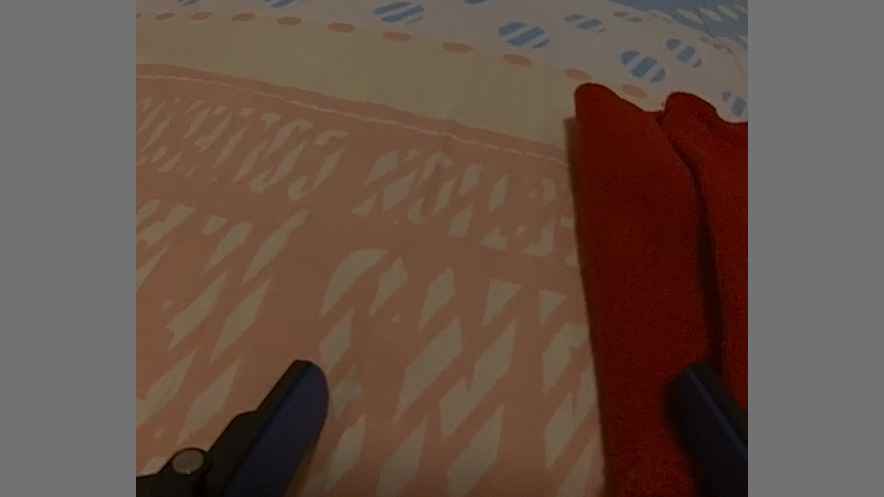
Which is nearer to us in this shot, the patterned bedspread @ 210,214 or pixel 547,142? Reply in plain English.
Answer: Of the two, the patterned bedspread @ 210,214 and pixel 547,142, the one nearest the camera is the patterned bedspread @ 210,214.
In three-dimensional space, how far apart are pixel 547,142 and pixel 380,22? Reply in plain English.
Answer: The vector from pixel 547,142 to pixel 380,22 has a length of 0.126 m.
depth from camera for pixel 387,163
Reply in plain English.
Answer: In camera coordinates, pixel 387,163 has a depth of 0.164 m.
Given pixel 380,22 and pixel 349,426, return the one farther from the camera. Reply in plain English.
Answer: When pixel 380,22 and pixel 349,426 are compared by camera distance, the farther is pixel 380,22.
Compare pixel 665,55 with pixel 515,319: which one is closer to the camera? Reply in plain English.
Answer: Comparing pixel 665,55 with pixel 515,319, the nearer to the camera is pixel 515,319.
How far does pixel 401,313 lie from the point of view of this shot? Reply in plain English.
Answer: The scene depth at pixel 401,313 is 0.127 m.
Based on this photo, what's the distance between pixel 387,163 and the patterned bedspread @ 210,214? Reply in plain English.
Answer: Pixel 387,163 and the patterned bedspread @ 210,214 are 0.067 m apart.
